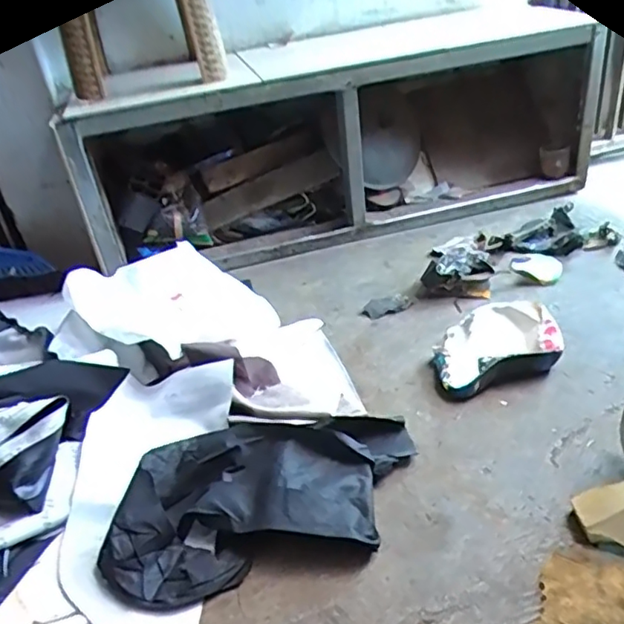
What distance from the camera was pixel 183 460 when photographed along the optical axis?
31.53 inches

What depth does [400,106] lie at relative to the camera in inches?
59.08

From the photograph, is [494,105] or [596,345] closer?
[596,345]

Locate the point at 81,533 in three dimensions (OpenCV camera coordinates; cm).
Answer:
(-29.9, 28.6, 76.6)

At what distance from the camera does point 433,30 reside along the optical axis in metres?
1.611

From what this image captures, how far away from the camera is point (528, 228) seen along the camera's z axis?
130.8 cm

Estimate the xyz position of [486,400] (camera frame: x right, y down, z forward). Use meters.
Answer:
(0.273, 0.137, 0.920)

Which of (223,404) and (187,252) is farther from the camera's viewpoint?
(187,252)

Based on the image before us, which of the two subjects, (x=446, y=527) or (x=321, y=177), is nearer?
(x=446, y=527)

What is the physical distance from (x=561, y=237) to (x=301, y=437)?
0.797 metres

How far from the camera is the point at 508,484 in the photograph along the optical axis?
788mm

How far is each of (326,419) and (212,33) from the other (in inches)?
34.21

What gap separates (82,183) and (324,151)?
57.8 centimetres

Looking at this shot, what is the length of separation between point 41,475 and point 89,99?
90.0 cm

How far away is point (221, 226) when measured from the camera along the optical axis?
4.781 ft

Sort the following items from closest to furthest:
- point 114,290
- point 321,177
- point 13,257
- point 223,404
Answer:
1. point 223,404
2. point 114,290
3. point 13,257
4. point 321,177

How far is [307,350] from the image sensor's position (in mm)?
1069

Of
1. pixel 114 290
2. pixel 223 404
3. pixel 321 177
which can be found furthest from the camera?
pixel 321 177

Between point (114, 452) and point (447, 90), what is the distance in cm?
123.3

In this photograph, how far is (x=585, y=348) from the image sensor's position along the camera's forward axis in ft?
3.308

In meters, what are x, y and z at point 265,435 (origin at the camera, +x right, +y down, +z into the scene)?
(-0.064, 0.170, 0.812)

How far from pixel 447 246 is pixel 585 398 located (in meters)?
0.529

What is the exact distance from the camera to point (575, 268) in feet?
3.962
